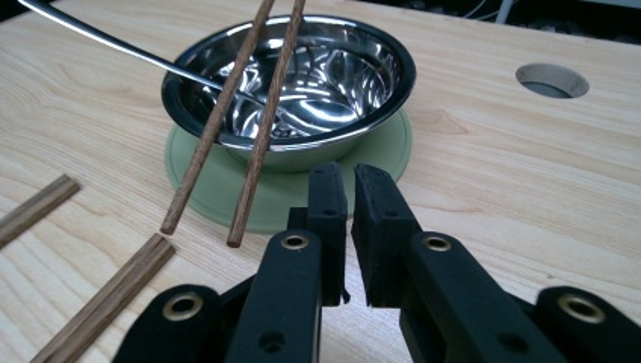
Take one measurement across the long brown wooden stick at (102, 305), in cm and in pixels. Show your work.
Real size: about 1.4 cm
Edge pixels: (93, 296), (115, 317)
Size in pixels = sqrt((115 - 93)^2 + (317 - 296)^2) = 30 px
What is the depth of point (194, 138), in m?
0.217
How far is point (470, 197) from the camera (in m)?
0.181
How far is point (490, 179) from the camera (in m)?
0.189
